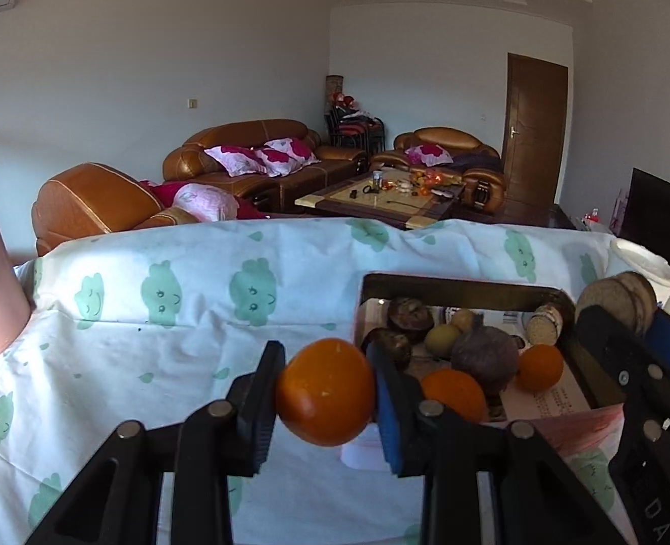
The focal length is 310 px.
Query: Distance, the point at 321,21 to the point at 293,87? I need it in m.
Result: Approximately 1.40 m.
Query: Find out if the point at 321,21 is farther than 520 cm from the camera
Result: No.
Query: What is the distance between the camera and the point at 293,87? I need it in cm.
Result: Approximately 342 cm.
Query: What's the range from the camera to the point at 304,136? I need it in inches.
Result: Approximately 134 in.
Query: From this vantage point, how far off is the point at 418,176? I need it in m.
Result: Approximately 2.08 m.
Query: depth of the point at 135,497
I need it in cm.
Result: Approximately 4 cm.
